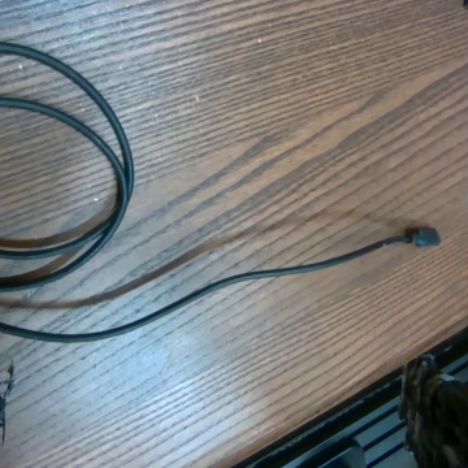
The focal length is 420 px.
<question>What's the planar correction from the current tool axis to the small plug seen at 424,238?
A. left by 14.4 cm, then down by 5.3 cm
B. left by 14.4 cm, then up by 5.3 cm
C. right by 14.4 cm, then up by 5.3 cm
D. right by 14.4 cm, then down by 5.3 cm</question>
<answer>D.</answer>
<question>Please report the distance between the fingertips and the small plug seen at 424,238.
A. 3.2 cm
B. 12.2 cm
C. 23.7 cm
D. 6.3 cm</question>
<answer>C.</answer>
